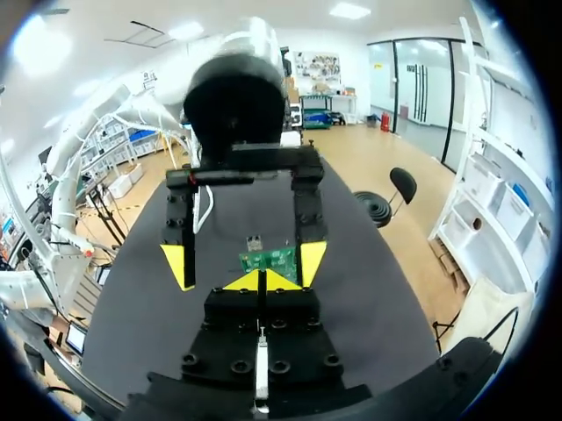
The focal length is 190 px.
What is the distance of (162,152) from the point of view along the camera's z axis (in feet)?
12.242

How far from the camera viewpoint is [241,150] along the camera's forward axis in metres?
0.144

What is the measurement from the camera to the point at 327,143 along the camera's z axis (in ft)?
9.040

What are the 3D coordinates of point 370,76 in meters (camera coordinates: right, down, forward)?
(2.399, -3.053, 3.143)

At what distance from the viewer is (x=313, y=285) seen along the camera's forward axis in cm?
29.5

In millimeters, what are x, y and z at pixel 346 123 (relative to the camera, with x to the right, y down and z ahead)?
(1689, -1789, 3543)

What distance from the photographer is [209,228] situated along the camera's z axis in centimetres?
44.1

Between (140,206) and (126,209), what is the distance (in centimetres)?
26.3

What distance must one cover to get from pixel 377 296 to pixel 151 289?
0.435 metres

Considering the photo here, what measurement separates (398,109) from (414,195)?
381.2 centimetres

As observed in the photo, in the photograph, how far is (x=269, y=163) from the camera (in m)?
0.144

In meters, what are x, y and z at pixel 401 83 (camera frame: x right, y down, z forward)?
(2.878, -2.636, 2.595)

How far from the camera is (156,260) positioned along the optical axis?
0.366m

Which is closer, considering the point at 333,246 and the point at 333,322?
the point at 333,322

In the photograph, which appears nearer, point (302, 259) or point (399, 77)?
point (302, 259)

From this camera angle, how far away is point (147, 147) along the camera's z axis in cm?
358.0

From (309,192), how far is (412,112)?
4.453 m

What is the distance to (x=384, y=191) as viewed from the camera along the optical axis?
1.646m

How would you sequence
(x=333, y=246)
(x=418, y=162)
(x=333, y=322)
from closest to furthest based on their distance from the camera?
1. (x=333, y=322)
2. (x=333, y=246)
3. (x=418, y=162)

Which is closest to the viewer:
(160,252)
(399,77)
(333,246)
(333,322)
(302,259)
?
(302,259)

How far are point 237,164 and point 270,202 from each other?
0.360 meters

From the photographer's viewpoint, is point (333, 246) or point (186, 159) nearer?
point (333, 246)

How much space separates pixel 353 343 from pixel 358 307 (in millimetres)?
65
